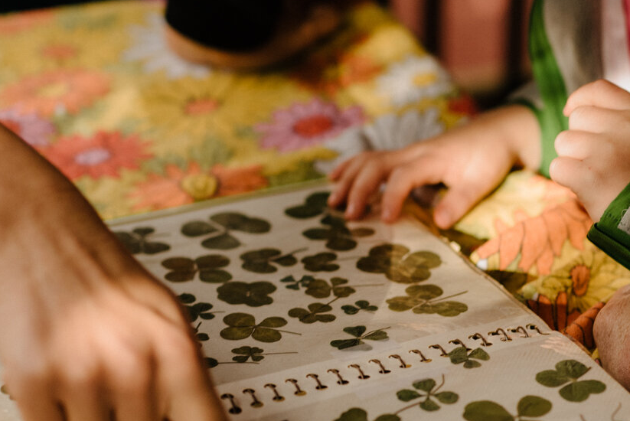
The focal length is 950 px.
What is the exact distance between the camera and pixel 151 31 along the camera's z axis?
3.45 ft

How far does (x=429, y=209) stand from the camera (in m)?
0.76

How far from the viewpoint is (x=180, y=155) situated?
2.76ft

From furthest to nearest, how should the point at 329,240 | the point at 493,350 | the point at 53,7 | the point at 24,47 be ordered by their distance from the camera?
the point at 53,7 > the point at 24,47 > the point at 329,240 > the point at 493,350

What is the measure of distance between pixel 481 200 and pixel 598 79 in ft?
0.44

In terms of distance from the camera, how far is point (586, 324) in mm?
606

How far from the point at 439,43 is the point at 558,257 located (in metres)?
1.32

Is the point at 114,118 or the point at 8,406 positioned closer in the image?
the point at 8,406

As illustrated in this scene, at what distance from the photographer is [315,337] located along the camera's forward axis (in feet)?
1.79

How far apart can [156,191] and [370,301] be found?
27 cm

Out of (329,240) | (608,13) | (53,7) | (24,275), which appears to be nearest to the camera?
(24,275)

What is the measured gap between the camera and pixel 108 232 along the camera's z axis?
461 mm

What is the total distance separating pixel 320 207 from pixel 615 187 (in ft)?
0.69

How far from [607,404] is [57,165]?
518mm

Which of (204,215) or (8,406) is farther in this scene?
(204,215)

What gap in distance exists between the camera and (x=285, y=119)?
0.91 meters

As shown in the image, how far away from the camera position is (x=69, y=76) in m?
0.96

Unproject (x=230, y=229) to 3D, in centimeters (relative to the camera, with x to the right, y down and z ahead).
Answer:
(-6, 1, 66)

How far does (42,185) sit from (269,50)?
1.80 ft

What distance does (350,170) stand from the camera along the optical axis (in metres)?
0.73

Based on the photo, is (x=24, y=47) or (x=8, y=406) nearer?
(x=8, y=406)

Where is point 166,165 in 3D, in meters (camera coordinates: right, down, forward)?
(-0.13, -0.04, 0.83)

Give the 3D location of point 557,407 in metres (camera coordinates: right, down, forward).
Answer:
(0.13, 0.10, 0.48)
